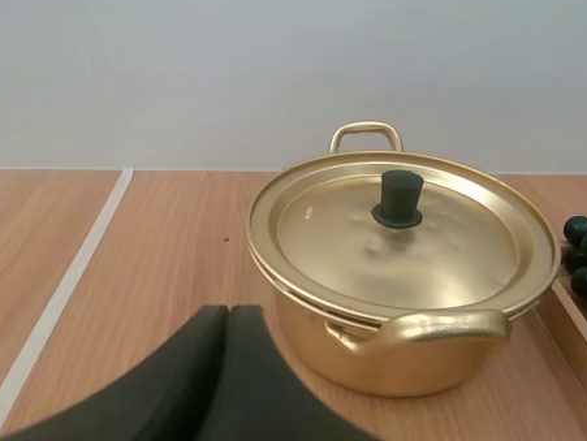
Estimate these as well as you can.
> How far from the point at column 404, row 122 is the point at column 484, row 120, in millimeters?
76 millimetres
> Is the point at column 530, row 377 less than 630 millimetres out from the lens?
yes
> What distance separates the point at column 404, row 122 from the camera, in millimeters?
476 millimetres
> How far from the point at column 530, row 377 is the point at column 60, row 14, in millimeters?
443 millimetres
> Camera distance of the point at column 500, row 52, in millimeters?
441 millimetres
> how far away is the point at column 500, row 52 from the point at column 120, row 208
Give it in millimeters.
359 millimetres
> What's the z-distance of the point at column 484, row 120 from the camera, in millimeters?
475 millimetres
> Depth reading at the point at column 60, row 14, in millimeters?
419 millimetres
